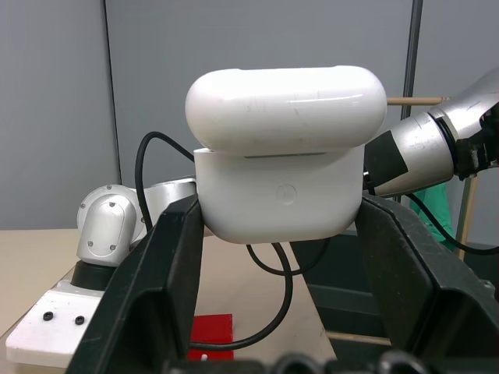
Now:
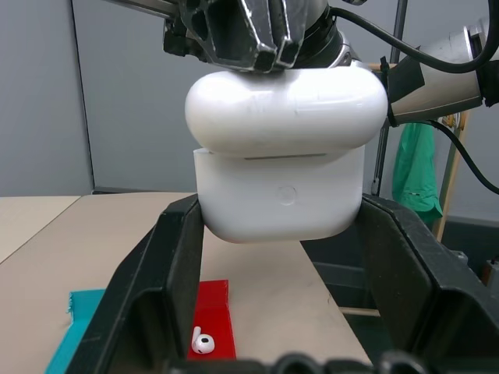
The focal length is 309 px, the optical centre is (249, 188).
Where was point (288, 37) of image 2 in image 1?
moved
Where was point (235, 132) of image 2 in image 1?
moved
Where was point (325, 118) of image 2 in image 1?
moved
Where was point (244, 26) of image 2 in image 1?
moved
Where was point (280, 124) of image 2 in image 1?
moved
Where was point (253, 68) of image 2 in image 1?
moved
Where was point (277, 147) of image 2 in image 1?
moved
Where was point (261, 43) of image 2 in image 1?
moved
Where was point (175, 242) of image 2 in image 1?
on the gripper
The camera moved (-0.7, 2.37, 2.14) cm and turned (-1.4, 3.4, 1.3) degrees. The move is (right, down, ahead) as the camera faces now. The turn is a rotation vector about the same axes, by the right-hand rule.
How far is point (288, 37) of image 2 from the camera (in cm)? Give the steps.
In image 1: it moved, so can't triangulate
Depth by eye ≈ 6.8 cm
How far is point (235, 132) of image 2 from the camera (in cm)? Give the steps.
In image 1: it moved, so can't triangulate
Depth by eye ≈ 7.1 cm
